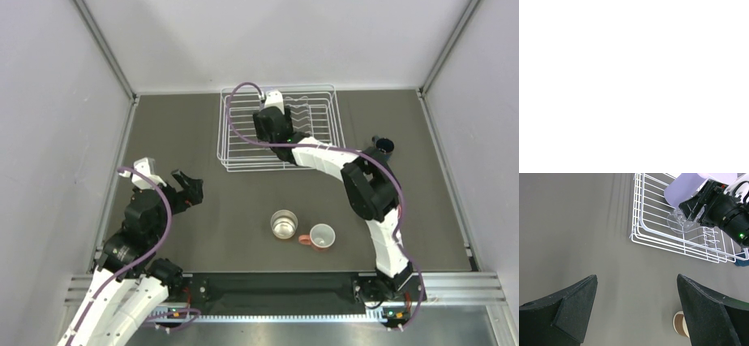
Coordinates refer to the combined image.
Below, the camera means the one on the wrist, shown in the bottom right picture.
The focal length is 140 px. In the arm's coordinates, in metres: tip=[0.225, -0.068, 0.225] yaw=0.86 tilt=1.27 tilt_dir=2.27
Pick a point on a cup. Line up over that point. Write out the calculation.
Cup: at (680, 324)
Going straight down, the gripper lands at: (597, 297)
Offset right in the image ≈ 0.213 m
Offset up in the image ≈ -0.065 m
Image right, in the arm's axes = (cos(yaw), sin(yaw)) = (cos(0.86), sin(0.86)) = (0.652, 0.758)
Image up, in the arm's axes = (-sin(yaw), cos(yaw)) = (-0.758, 0.652)
Move = offset right × image right + offset up × image up = 0.213 × (0.652, 0.758) + (-0.065) × (-0.758, 0.652) = (0.188, 0.119) m
Goal = tip + move = (0.225, -0.068) + (0.188, 0.119) = (0.413, 0.051) m
Distance to move = √(0.188² + 0.119²) = 0.222 m
Lined up before moving (within 0.02 m)? 0.222 ≥ 0.02, so no
